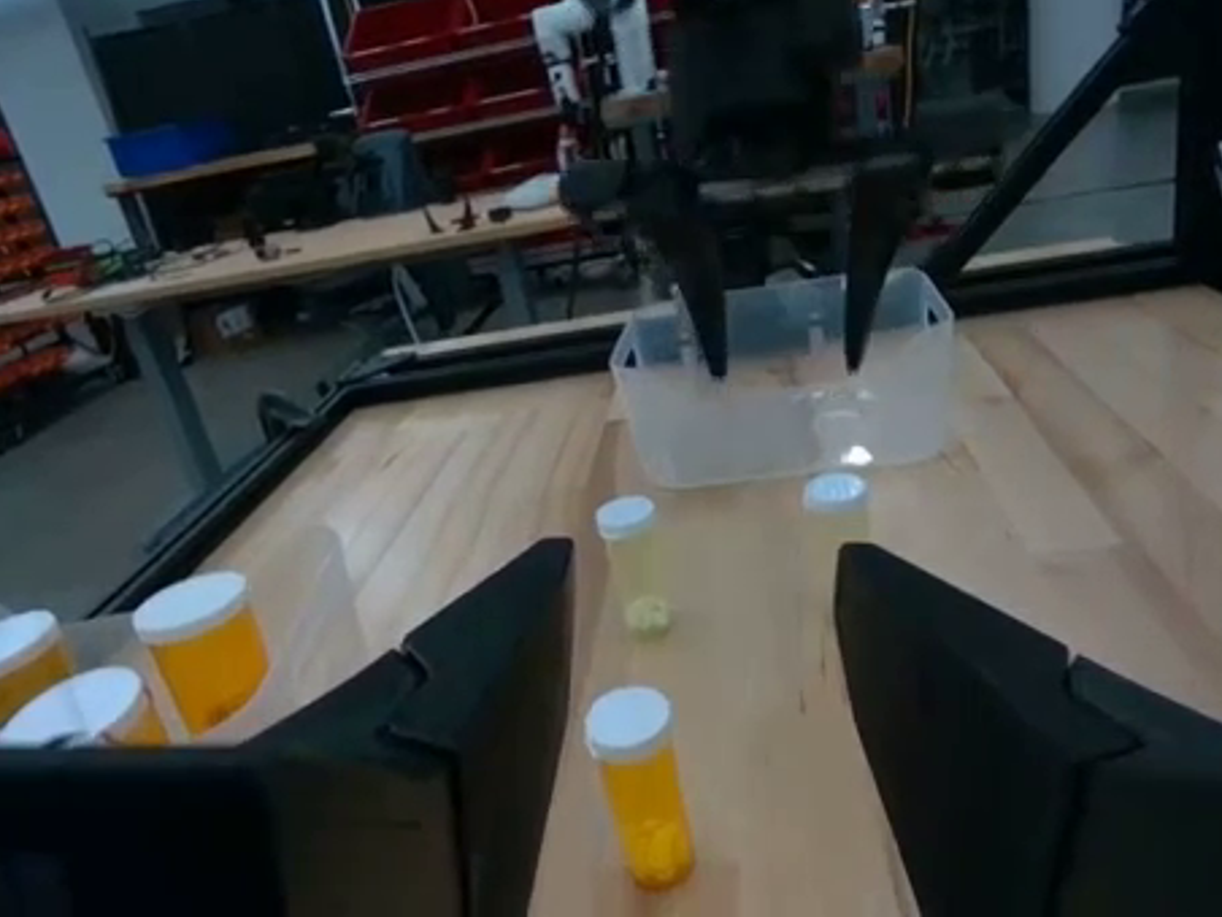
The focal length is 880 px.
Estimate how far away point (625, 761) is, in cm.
25.9
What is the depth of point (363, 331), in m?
3.727
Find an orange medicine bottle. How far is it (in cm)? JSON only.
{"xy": [631, 753], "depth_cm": 25.7}
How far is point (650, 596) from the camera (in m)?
0.403
